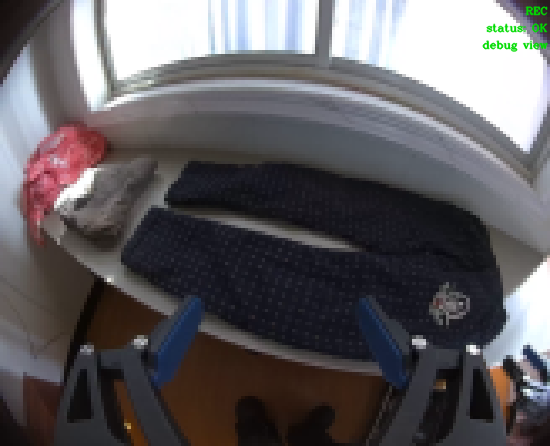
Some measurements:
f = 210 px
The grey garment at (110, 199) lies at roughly 387 mm from the camera.
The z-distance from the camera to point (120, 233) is 381 mm.
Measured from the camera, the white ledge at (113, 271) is 330 mm away.
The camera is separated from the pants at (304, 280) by 316 mm.
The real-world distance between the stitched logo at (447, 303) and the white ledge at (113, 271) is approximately 634 mm.
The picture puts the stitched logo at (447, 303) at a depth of 267 mm.
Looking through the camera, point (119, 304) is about 1020 mm away.
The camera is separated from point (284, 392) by 824 mm.
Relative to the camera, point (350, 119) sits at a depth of 379 mm.
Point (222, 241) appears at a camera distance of 352 mm.
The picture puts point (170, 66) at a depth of 451 mm.
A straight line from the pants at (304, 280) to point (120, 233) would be 401 mm long.
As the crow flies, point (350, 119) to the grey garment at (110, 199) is 571 mm.
